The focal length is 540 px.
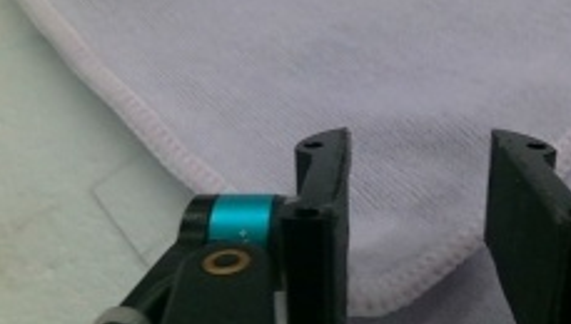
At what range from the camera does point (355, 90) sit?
133 mm

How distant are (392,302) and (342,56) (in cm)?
6.7

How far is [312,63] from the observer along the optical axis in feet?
0.466

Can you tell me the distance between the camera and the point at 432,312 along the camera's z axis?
0.108 m

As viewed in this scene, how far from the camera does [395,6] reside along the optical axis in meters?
0.153

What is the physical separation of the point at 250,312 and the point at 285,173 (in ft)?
0.190

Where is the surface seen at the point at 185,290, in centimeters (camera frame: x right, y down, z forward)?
(-1.2, 1.5, 6.8)

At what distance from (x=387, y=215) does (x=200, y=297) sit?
0.052 meters

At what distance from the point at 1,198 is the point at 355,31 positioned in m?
0.099

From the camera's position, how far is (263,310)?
2.50 inches

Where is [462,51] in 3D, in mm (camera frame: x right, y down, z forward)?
(47, -29, 138)

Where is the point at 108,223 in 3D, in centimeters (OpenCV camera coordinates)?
(-4.1, 1.4, 13.5)

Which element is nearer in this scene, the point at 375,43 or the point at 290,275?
the point at 290,275

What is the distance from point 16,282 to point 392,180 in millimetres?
88

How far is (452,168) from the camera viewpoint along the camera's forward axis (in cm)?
11.3

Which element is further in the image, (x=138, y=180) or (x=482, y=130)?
(x=138, y=180)

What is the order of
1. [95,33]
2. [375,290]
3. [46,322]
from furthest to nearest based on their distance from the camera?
1. [95,33]
2. [46,322]
3. [375,290]

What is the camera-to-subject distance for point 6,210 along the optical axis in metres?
0.142

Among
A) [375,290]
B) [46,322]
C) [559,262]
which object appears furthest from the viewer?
[46,322]

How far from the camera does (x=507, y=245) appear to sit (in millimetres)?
85

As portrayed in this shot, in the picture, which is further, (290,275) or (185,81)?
(185,81)

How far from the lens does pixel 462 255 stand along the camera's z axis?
9.7 cm

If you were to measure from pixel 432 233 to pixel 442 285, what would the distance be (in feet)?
0.034
